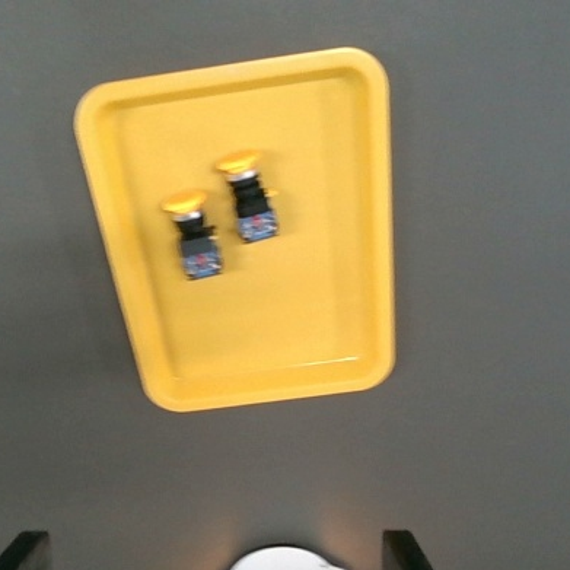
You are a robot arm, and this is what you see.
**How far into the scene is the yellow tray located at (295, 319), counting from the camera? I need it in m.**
Approximately 0.603 meters.

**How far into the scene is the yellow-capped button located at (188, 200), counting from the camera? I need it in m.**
Approximately 0.519 meters.

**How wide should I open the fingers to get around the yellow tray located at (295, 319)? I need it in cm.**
26.7 centimeters or so.

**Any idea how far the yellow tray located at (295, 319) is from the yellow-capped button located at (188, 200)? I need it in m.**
The distance is about 0.171 meters.

